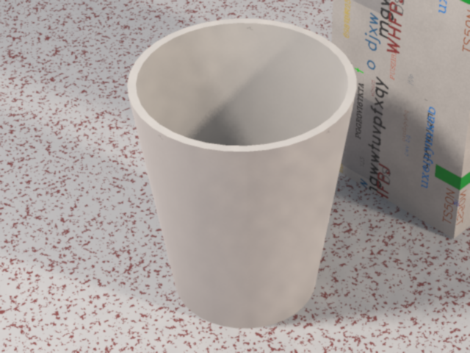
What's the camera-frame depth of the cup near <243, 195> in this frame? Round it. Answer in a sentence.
The distance between the lens and the cup near <243, 195> is 0.43 m.

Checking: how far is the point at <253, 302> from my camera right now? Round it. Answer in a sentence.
The distance from the camera to the point at <253, 302> is 0.47 m.

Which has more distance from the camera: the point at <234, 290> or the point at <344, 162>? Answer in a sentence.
Out of the point at <344, 162> and the point at <234, 290>, the one further from the camera is the point at <344, 162>.

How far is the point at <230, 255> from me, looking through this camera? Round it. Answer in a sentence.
The depth at the point at <230, 255> is 0.45 m.

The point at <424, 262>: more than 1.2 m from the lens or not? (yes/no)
no

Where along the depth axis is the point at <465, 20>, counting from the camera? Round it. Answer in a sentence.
From the viewpoint of this photo, the point at <465, 20> is 0.46 m away.

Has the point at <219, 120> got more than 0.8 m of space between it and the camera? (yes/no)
no

